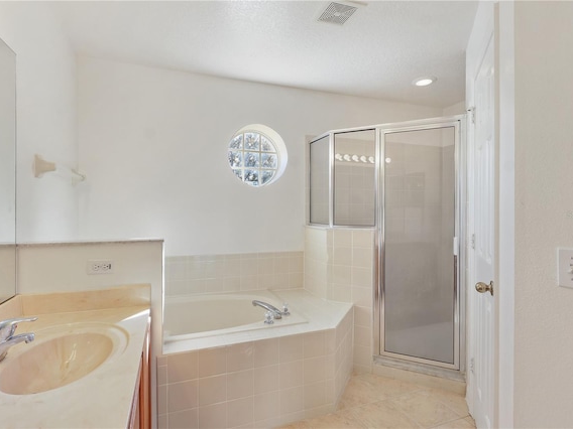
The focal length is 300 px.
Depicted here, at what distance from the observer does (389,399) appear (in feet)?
6.86

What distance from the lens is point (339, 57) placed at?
94.2 inches

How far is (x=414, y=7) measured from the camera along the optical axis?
1.79 metres

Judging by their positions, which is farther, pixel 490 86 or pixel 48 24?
pixel 48 24

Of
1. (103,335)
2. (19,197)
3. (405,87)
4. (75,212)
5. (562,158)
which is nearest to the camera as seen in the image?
(562,158)

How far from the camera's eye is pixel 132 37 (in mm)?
2104

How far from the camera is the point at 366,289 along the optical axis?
8.17 feet

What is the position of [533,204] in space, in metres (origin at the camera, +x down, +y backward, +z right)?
(-0.03, -1.00, 0.81)

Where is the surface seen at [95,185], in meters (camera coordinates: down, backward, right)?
(-0.24, -2.41, -1.57)

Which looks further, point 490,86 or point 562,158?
point 490,86

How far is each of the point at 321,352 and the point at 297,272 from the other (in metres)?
1.17

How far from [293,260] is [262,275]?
13.7 inches

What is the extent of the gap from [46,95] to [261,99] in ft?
5.64

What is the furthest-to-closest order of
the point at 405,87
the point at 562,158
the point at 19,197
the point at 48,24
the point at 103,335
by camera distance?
the point at 405,87, the point at 48,24, the point at 19,197, the point at 103,335, the point at 562,158

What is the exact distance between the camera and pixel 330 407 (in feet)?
6.31

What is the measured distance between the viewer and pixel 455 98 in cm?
326

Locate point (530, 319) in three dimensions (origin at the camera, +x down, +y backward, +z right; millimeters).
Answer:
(351, -1007, 809)

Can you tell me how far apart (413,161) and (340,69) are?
1.01 meters

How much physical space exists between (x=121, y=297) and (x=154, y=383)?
52cm

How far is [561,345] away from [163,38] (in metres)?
2.68

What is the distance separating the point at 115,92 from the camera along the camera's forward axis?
8.02 feet

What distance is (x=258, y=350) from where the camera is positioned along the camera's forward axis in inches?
68.9

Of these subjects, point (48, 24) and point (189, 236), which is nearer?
point (48, 24)
